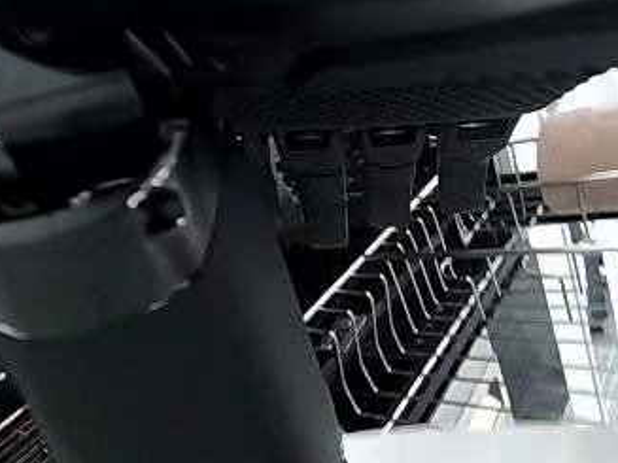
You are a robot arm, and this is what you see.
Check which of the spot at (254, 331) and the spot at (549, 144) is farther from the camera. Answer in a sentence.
The spot at (549, 144), it's more distant.
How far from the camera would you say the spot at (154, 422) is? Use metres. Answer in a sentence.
It's roughly 0.060 metres from the lens.
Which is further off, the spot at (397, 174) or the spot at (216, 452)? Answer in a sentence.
The spot at (397, 174), it's more distant.
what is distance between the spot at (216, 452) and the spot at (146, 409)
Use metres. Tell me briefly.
Somewhere around 0.010 metres.
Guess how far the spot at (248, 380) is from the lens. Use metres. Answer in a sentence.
It's 0.064 metres away.
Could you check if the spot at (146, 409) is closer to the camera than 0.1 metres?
yep
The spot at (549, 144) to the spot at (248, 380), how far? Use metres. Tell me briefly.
Best guess: 0.402 metres.
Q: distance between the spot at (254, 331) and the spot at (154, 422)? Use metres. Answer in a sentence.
I'd say 0.014 metres.
